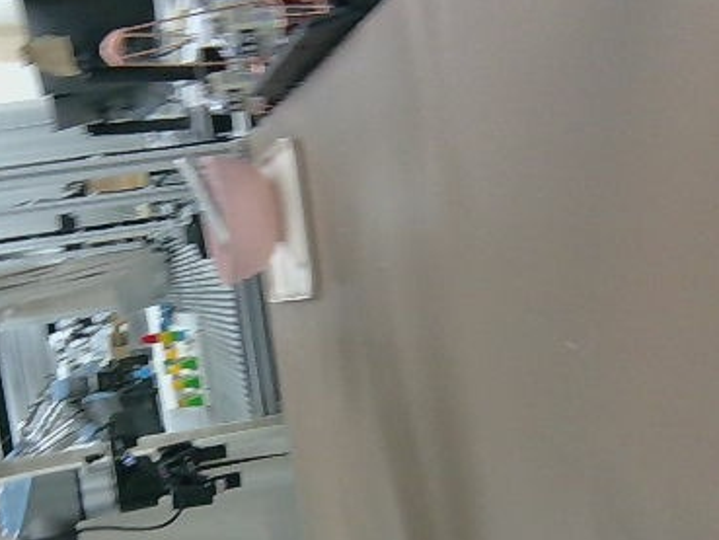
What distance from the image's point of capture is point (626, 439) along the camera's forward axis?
0.54 meters

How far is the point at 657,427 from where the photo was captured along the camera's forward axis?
50.6cm

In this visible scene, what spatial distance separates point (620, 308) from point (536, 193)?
110mm

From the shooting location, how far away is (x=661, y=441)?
0.50 meters

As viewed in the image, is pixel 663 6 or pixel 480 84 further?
pixel 480 84

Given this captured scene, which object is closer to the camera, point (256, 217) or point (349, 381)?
point (349, 381)

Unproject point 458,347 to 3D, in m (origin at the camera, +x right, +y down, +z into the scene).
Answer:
(0.082, 0.066, 0.762)

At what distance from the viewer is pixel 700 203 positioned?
0.45 m

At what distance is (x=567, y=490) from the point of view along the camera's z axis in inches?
24.14

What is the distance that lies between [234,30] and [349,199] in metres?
0.41

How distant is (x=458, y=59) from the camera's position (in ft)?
2.26

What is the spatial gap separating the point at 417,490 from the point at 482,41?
18.62 inches

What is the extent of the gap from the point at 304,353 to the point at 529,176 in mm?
784

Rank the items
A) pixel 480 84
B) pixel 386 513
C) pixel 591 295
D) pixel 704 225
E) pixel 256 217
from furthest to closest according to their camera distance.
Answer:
pixel 256 217 → pixel 386 513 → pixel 480 84 → pixel 591 295 → pixel 704 225

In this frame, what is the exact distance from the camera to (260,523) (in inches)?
82.37

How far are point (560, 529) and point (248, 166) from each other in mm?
861

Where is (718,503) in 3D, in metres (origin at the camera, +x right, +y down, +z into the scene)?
(0.179, 0.118, 0.464)

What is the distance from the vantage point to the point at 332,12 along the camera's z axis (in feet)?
2.95

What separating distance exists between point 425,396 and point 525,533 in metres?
0.20

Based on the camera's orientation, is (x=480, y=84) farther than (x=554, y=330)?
Yes

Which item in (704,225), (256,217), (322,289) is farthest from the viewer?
(256,217)

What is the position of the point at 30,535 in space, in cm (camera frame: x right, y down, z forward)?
(-38.3, 30.9, 100.3)

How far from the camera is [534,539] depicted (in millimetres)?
674
